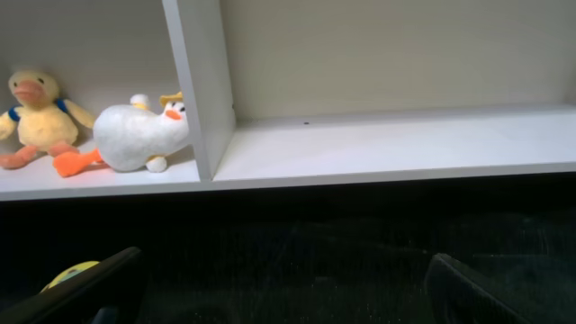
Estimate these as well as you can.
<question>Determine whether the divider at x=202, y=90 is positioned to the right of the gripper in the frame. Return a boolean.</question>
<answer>false</answer>
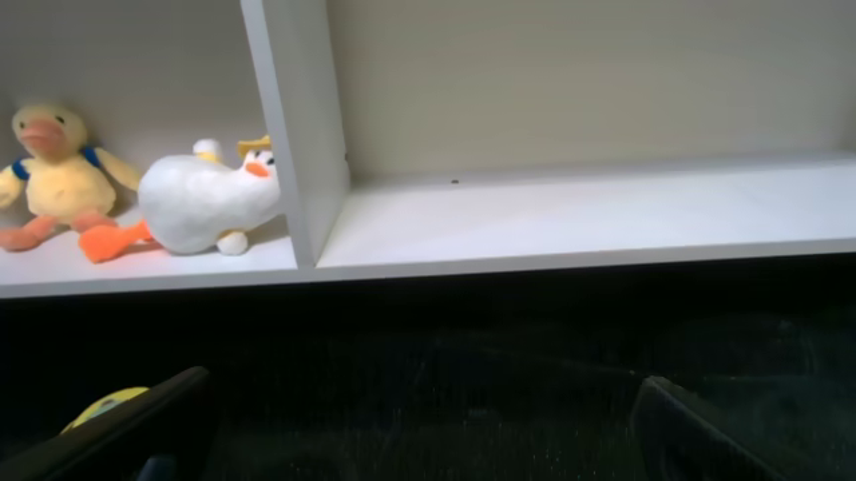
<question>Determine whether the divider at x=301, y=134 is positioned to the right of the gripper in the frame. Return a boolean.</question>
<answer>false</answer>
